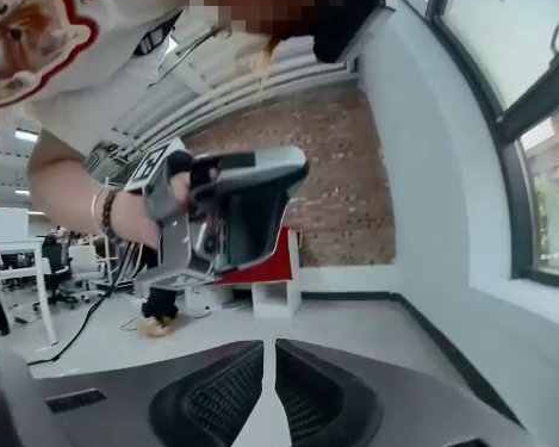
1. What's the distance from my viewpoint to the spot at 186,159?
6.7 inches
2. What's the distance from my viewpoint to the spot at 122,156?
103.5 inches
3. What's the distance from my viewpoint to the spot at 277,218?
7.4 inches
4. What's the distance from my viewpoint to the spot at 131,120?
87.0 inches
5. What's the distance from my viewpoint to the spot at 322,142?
75.2 inches
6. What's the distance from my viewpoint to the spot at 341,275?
66.9 inches
